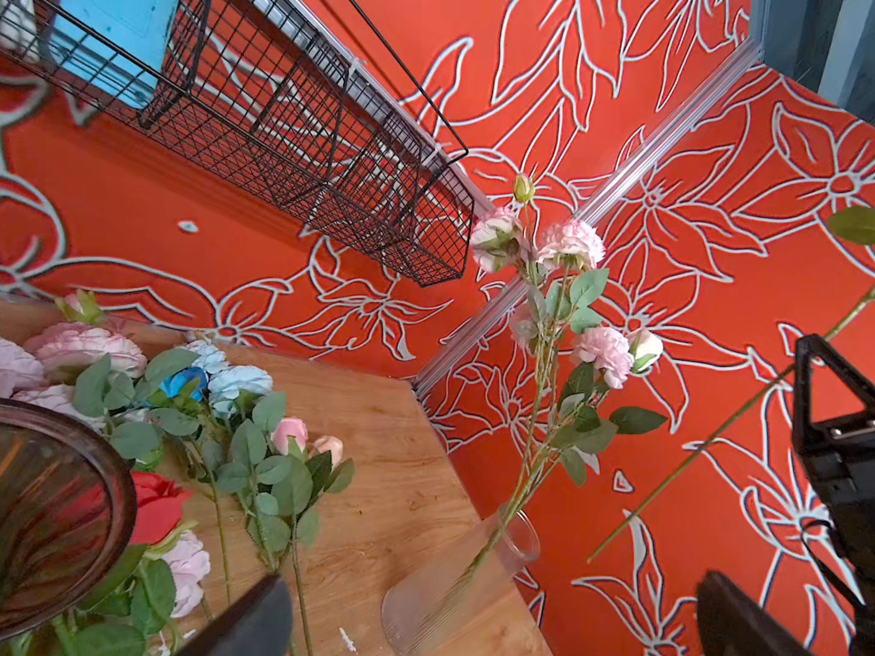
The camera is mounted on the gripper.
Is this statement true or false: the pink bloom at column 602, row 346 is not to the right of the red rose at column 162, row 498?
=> false
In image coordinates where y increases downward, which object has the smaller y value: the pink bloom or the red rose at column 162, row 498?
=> the pink bloom
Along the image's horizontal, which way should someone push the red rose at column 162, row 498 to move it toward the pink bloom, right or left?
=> right
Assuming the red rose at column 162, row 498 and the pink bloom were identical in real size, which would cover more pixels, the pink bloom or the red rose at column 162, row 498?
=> the red rose
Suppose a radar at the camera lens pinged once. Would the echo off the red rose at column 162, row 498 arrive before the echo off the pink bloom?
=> yes
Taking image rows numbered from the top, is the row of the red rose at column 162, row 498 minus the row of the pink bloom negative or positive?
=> positive
